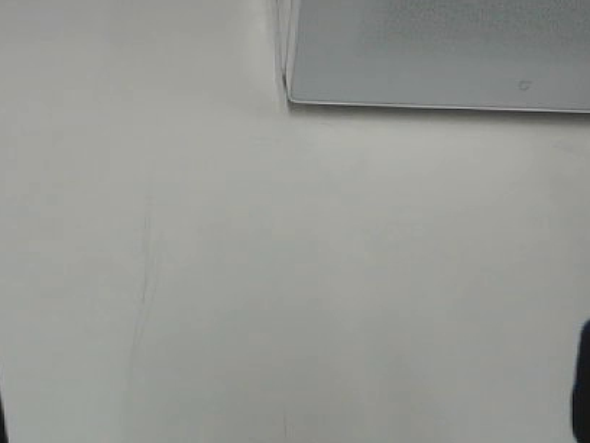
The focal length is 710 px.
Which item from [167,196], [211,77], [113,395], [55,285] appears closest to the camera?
[113,395]

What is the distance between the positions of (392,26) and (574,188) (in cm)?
17.0

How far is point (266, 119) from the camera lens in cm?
52.3

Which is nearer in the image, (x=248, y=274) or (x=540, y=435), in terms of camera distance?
(x=540, y=435)

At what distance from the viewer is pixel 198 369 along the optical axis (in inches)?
15.28

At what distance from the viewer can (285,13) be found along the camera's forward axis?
50.8 centimetres

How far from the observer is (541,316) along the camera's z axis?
42.6 centimetres

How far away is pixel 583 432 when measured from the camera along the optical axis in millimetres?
122

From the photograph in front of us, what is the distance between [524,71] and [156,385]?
0.324 metres

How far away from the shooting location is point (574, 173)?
507 mm

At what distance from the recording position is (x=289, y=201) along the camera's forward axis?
472 mm

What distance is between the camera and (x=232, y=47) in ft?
1.891

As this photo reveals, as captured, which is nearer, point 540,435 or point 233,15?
point 540,435

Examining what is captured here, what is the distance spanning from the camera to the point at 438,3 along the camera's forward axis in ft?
1.480

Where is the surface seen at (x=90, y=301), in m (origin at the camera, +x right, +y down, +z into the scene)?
(-0.117, 0.046, 0.410)

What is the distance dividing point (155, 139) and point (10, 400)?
0.204m

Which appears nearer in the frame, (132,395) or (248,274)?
(132,395)

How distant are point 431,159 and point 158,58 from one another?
0.747ft

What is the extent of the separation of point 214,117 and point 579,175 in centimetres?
26.3

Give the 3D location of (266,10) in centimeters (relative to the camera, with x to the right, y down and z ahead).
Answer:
(-2.4, -18.1, 61.3)

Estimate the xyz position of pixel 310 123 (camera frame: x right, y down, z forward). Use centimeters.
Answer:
(1.1, -7.2, 52.2)

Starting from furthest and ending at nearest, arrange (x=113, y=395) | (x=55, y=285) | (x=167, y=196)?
(x=167, y=196) → (x=55, y=285) → (x=113, y=395)

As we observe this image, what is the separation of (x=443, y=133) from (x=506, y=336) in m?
0.170
